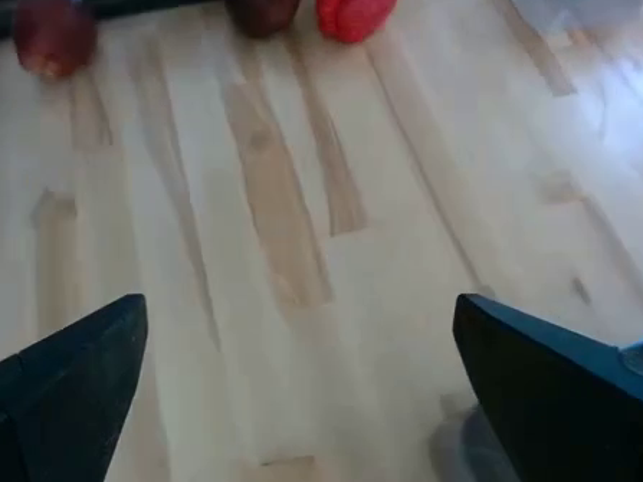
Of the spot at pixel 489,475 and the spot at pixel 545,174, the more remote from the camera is the spot at pixel 545,174.
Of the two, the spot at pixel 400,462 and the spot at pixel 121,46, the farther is the spot at pixel 121,46.
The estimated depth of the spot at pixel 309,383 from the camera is 315 millimetres.
